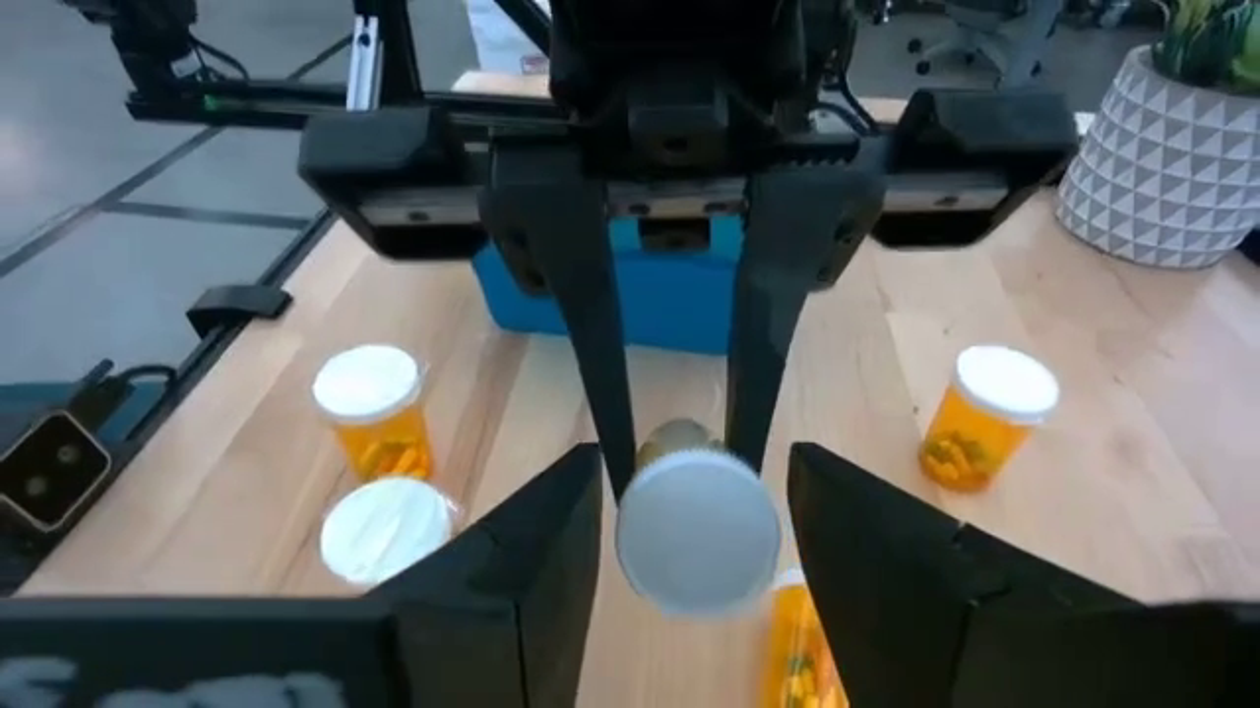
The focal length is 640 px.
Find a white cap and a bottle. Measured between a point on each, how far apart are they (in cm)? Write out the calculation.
White cap: at (697, 518), depth ~ 10.1 cm
Bottle: at (369, 382), depth ~ 28.3 cm
Gap in the image plane ~ 12.8 cm
Depth gap = 28.3 - 10.1 = 18.2 cm
Distance = sqrt(gap in the image plane**2 + depth gap**2) = sqrt(12.8**2 + 18.2**2) = 22.3 cm
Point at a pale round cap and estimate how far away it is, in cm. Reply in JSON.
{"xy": [1008, 384], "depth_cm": 29.2}
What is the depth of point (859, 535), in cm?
7.9
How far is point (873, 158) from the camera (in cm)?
16.1
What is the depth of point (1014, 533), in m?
0.31
